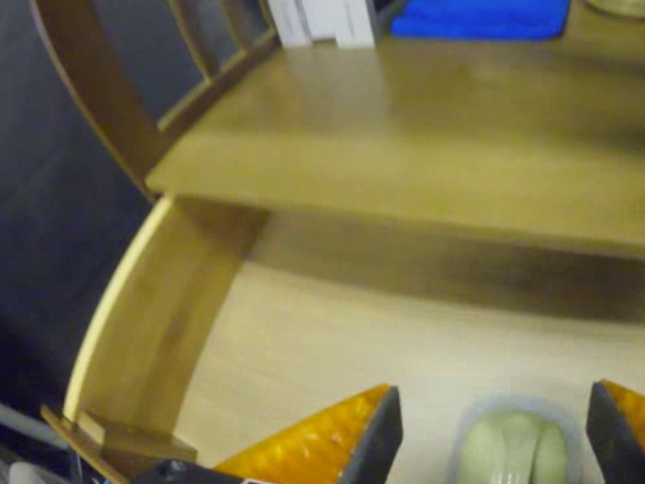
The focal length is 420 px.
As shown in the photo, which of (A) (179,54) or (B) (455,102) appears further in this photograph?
(A) (179,54)

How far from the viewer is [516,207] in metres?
0.164

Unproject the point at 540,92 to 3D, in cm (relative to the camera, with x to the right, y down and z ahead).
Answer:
(12.1, -10.3, 20.8)

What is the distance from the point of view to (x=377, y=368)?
0.266m

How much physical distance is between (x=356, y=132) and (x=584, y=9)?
0.265m

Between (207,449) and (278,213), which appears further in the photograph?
(278,213)

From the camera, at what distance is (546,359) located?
0.224m

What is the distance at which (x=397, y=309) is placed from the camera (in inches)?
11.35

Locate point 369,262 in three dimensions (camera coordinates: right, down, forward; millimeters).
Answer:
(36, 17, 322)

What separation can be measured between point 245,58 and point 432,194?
0.251 meters

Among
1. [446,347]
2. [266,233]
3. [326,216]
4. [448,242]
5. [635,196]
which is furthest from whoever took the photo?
[266,233]

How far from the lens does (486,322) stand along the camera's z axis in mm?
256

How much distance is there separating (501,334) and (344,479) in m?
0.189

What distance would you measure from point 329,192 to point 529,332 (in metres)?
0.160

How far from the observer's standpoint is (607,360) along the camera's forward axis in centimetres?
20.5

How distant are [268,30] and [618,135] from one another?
0.320 metres

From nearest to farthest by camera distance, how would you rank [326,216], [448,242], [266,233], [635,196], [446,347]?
[635,196]
[326,216]
[446,347]
[448,242]
[266,233]

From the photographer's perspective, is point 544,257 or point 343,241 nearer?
point 544,257

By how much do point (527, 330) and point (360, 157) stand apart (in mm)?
161

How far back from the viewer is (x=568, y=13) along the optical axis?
0.269m

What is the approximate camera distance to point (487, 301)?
265 millimetres

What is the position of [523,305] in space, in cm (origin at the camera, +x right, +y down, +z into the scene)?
(13.0, 5.0, 25.3)

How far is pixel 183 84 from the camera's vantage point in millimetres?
298
